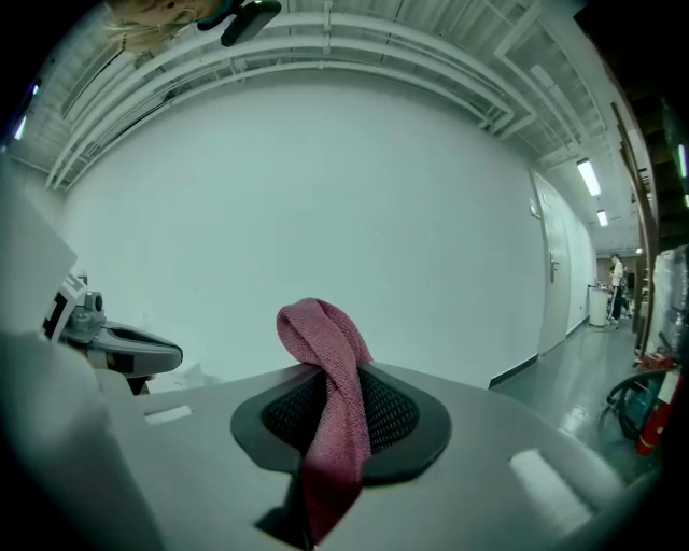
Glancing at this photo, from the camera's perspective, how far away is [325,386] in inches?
3.73

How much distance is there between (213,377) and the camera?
2.181ft

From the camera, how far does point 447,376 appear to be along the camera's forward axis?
2.725 ft

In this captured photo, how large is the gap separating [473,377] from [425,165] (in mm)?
1448

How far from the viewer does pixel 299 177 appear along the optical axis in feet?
2.398

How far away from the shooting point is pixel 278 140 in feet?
2.352

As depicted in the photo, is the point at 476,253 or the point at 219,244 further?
the point at 476,253

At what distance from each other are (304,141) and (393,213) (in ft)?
2.121

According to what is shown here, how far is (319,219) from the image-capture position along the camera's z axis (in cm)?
73.9

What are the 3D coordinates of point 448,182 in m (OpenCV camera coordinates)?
(0.659, -0.621, 0.838)

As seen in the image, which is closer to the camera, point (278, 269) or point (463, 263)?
point (278, 269)

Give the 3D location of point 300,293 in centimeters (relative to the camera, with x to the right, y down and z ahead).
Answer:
(-19.7, 5.9, 72.5)

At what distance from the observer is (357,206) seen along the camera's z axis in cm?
76.2

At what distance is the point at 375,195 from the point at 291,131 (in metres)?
0.633

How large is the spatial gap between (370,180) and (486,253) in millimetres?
874

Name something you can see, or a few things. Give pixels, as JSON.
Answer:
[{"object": "cloth", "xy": [328, 415]}]

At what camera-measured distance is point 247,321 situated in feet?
2.278
